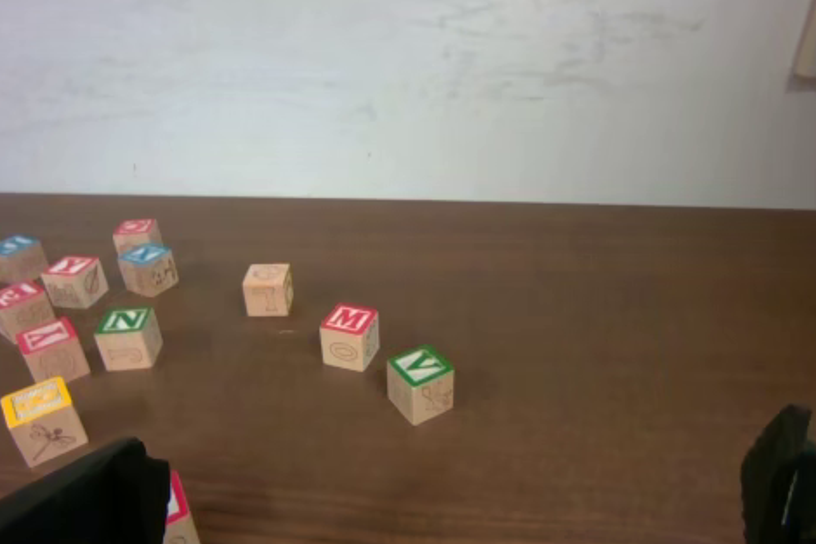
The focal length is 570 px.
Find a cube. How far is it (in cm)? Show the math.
Pixel: (40, 416)
Edge pixels: (29, 388), (57, 455)
Apparent span = √((57 - 29)² + (455 - 388)²) = 73 px
Physical span ≈ 4.1 cm
Distance = focal length × physical span / apparent span = 570 × 4.1 / 73 = 32.0 cm
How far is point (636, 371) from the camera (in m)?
0.379
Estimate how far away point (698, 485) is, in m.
0.297
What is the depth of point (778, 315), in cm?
43.6
